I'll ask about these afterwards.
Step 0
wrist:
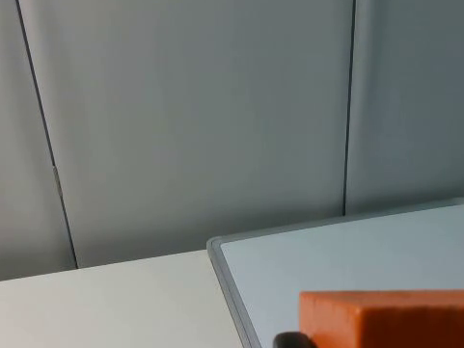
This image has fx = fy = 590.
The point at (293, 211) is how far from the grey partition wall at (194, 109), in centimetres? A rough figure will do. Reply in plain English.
The distance is about 22 centimetres.
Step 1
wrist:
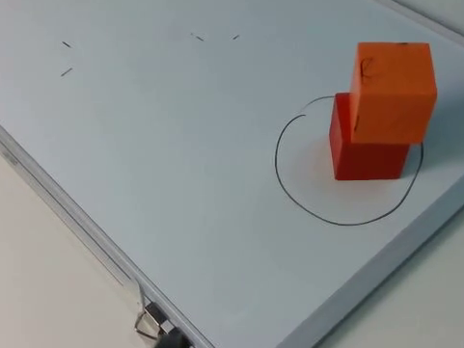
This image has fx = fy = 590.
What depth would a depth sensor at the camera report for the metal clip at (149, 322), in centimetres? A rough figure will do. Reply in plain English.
Estimated at 42 centimetres.
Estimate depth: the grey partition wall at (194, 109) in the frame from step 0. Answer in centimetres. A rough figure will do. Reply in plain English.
It's 78 centimetres away.
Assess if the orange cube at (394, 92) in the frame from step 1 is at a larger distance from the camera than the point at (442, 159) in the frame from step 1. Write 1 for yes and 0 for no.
0
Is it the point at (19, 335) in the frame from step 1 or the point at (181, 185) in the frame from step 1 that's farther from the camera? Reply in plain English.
The point at (181, 185) in the frame from step 1 lies farther out.
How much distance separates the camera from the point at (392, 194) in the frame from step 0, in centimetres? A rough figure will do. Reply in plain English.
That's 89 centimetres.
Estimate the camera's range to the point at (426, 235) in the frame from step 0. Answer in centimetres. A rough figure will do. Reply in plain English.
Somewhere near 81 centimetres.
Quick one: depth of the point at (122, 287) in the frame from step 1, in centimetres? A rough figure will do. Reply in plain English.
Its depth is about 44 centimetres.
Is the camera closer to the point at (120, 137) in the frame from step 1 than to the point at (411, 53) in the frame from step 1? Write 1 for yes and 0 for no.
0
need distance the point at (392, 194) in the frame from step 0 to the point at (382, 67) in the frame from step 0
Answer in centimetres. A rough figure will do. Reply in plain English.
20 centimetres or so.
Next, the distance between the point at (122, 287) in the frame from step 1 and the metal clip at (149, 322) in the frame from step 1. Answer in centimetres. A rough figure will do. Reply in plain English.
Estimated: 4 centimetres.
